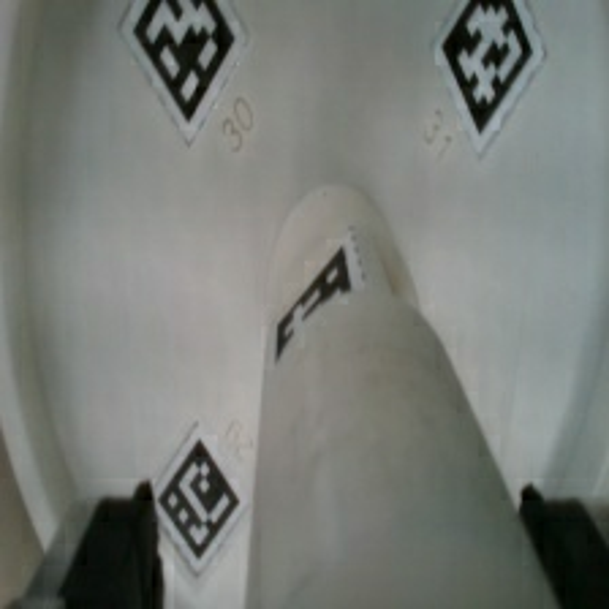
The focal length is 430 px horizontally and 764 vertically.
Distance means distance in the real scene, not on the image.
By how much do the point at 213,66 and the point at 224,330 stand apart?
1.82 inches

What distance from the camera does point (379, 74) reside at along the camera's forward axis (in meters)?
0.129

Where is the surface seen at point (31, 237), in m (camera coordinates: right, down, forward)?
(-0.084, -0.010, 0.130)

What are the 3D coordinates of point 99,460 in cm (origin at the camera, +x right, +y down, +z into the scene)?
(-7.0, 3.0, 14.4)

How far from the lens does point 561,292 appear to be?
5.73 inches

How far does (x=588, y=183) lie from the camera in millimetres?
139

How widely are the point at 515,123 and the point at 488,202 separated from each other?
1.5 centimetres

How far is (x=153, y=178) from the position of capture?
13.0 centimetres

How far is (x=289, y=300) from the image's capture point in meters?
0.111

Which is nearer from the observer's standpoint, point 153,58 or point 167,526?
point 153,58

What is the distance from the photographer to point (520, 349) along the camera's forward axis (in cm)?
14.9

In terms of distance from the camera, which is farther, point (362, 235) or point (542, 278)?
point (542, 278)

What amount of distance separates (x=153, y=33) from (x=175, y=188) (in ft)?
0.083

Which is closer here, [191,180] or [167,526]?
[191,180]

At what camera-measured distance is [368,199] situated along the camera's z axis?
0.136 metres

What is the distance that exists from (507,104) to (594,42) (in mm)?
28

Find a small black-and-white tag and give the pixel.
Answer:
(319, 300)

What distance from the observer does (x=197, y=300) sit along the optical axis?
0.138m

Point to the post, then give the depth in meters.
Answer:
(368, 409), 0.060 meters
